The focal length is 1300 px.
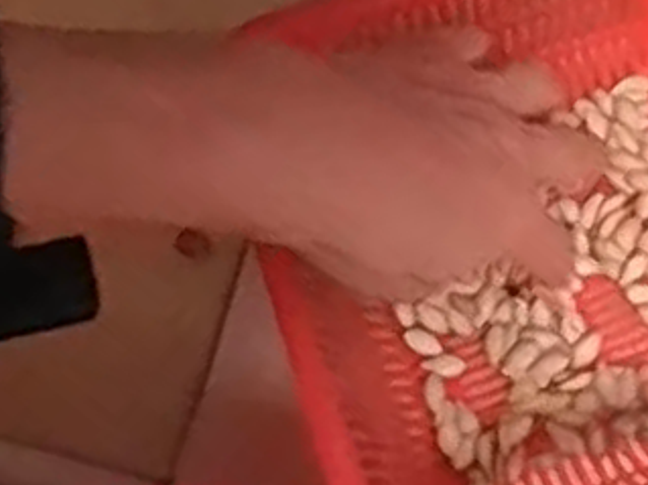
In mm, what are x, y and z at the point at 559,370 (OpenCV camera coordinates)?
(80, 44, 437)

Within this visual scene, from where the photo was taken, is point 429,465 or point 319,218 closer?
point 319,218

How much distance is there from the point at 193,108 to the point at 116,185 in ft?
0.083

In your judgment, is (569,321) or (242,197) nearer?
(242,197)

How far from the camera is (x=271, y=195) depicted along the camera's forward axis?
320 millimetres

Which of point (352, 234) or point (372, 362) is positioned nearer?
point (352, 234)

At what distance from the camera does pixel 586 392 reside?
0.434m

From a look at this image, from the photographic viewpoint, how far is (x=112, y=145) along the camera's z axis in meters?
0.302

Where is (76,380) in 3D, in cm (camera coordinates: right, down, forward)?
(-9.1, 5.1, 49.6)

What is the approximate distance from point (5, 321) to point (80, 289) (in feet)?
0.067

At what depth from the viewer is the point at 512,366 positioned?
440 mm

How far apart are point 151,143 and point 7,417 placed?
0.720 feet

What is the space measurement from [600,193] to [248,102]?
0.187 meters

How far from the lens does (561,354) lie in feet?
1.437

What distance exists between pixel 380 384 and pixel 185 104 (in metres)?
0.160

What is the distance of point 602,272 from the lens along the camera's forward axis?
448 mm

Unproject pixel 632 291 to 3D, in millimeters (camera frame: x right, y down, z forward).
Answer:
(107, 17, 444)

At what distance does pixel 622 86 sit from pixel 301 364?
0.172 metres

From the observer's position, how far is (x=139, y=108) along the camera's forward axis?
0.300 meters

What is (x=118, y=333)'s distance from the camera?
0.497 metres

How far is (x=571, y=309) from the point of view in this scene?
17.49 inches
